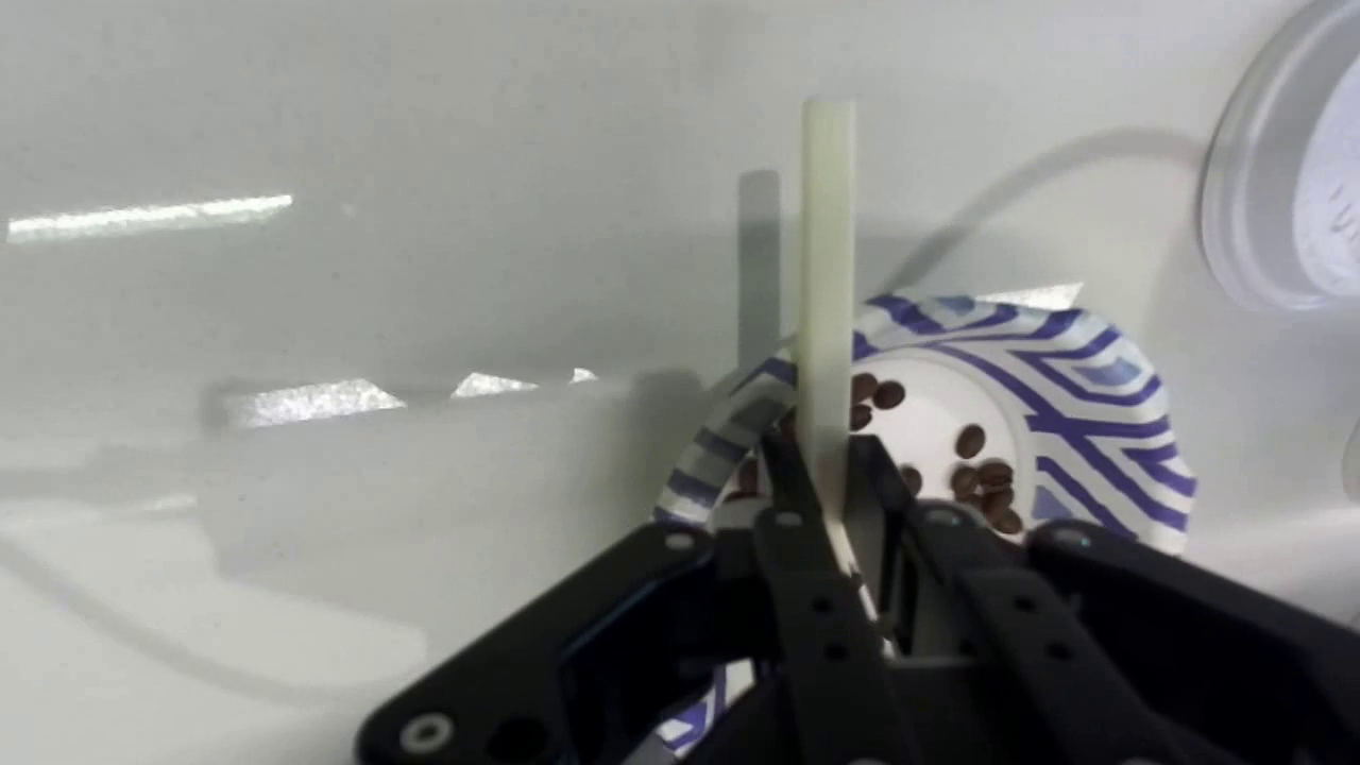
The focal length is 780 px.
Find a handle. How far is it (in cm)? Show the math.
Location: (828, 233)
Opposite edges: (797, 332), (851, 333)
Size in pixels = √((851 − 797)² + (333 − 332)²) = 54 px
Physical size ≈ 1.1 cm
Depth = focal length × physical size ÷ size in pixels = 780 × 1.1 ÷ 54 = 15.9 cm
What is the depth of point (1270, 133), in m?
0.201
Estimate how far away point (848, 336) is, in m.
0.154
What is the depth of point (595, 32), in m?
0.155
